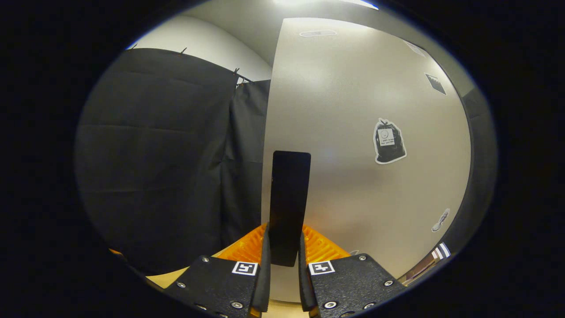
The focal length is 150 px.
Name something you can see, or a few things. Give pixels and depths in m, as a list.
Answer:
- handle (289, 194): 0.120 m
- door (353, 132): 0.129 m

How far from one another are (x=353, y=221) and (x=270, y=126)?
155 millimetres

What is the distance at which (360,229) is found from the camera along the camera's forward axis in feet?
0.418

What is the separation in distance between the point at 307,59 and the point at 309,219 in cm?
22.9

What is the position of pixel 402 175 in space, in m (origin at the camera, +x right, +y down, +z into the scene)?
(0.131, 0.016, 0.112)

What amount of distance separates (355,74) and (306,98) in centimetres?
7.5

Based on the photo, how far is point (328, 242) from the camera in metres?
0.098

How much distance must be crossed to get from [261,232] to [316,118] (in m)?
0.145

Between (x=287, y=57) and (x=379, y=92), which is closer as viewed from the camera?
(x=379, y=92)

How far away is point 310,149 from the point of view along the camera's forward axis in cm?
14.4

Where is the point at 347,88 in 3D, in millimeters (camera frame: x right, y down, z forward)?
(73, -94, 127)

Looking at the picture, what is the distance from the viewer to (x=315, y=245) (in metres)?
0.096

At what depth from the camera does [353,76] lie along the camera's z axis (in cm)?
12.2

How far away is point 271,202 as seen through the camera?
12.4cm

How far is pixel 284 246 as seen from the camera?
4.79 inches

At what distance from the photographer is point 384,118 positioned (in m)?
0.116
